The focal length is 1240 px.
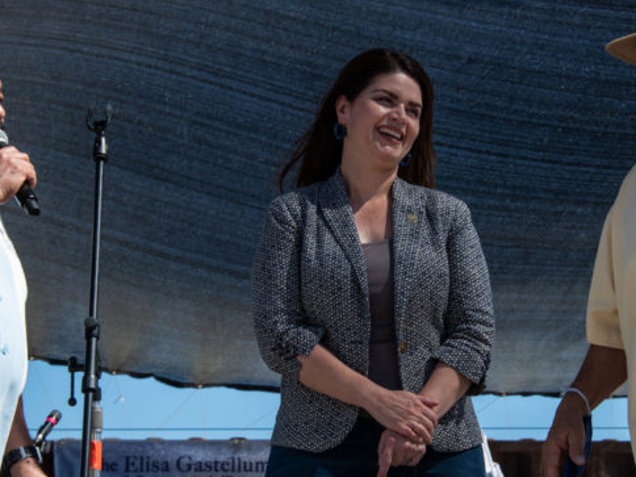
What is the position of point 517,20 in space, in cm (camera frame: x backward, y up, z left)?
(-438, 77, -71)

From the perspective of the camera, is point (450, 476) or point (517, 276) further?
point (517, 276)

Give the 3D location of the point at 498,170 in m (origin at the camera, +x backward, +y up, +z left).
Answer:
(-4.84, 0.27, -0.71)

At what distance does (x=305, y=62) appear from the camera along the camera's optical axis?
15.1 feet

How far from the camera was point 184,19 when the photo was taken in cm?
445

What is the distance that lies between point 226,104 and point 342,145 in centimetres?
171

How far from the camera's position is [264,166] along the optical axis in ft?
16.1

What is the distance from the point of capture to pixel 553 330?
5.38 m

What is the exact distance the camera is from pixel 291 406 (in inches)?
104

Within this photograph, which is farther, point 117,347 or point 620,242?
point 117,347

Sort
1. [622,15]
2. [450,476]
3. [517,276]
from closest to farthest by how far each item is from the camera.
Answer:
1. [450,476]
2. [622,15]
3. [517,276]

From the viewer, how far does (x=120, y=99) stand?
15.4 ft

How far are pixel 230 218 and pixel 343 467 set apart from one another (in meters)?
2.60

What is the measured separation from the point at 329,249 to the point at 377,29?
6.50 feet

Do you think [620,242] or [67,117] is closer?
[620,242]

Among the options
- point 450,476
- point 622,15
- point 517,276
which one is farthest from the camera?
point 517,276

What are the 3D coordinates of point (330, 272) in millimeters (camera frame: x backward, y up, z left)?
(-2700, -75, -28)

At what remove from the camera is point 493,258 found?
16.9 ft

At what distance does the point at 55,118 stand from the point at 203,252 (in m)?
0.82

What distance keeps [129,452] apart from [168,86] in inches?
60.6

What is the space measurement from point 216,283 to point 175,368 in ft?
1.91

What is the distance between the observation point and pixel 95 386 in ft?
8.97

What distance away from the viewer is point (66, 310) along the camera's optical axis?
550cm
